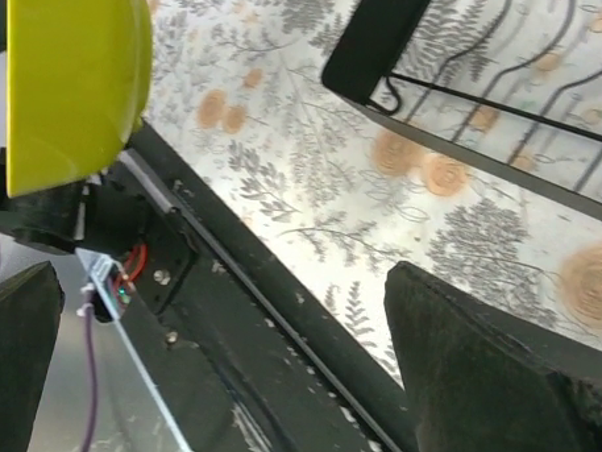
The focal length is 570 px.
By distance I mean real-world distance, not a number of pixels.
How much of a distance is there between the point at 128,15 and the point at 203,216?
1.074ft

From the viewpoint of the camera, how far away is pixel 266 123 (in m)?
0.475

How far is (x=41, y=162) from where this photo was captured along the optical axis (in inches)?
7.43

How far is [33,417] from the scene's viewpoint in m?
0.123

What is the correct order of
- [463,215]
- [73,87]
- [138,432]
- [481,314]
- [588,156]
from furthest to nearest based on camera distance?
[138,432] > [463,215] > [588,156] > [73,87] > [481,314]

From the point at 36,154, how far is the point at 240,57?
36.3 centimetres

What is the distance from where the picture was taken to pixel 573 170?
1.023 feet

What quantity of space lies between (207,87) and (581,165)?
34.6 cm

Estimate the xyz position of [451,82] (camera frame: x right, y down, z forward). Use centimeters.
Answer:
(9.3, -9.1, 37.0)

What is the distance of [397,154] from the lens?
383mm

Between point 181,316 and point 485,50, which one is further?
point 181,316

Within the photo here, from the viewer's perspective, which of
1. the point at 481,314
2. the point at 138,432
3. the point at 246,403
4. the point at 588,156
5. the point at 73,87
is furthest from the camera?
the point at 138,432

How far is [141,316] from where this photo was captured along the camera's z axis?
1.691ft

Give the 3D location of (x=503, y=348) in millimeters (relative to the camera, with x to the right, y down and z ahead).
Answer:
(30, 18, 92)

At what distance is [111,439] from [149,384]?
7.0 cm

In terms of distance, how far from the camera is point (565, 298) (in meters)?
0.300

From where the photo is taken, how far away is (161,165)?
1.866ft

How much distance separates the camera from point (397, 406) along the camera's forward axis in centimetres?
34.8

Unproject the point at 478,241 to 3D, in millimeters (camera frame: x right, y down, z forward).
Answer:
(98, 8, 335)

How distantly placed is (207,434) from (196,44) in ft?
1.236

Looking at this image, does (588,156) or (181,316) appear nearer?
(588,156)

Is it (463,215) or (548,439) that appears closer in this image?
(548,439)

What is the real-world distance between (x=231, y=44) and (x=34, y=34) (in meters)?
0.385
